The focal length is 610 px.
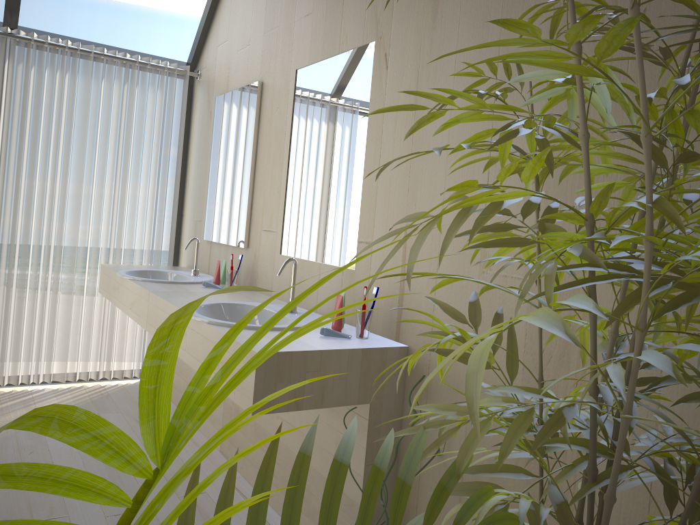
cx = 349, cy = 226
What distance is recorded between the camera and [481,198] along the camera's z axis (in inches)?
25.1

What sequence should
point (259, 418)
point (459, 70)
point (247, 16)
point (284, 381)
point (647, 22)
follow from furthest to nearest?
point (247, 16) > point (259, 418) > point (459, 70) > point (284, 381) > point (647, 22)

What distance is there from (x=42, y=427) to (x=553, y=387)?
4.81 feet

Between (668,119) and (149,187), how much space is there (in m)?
3.62

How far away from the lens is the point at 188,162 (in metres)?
4.13

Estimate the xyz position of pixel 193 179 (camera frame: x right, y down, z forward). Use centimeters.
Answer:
(-103, -31, 400)

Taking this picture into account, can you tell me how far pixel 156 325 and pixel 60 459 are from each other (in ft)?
2.56

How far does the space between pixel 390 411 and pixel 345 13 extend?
1561 millimetres

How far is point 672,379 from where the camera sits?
0.70 m

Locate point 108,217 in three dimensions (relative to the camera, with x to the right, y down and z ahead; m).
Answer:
(-1.52, -0.05, 3.81)

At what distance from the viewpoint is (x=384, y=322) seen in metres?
2.08

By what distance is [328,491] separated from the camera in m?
0.53

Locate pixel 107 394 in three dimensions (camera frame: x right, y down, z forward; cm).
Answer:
(-146, 102, 364)

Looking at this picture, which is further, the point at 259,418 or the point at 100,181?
the point at 100,181

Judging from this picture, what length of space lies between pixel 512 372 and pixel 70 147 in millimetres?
3443

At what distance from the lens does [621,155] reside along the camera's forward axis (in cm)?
89

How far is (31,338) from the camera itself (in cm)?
360

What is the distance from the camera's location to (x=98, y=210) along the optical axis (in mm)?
3780

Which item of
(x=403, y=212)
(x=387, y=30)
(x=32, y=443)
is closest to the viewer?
(x=403, y=212)

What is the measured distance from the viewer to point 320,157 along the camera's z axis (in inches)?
101

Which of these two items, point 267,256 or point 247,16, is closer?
point 267,256

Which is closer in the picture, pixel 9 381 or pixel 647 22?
pixel 647 22

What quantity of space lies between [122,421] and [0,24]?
7.89ft
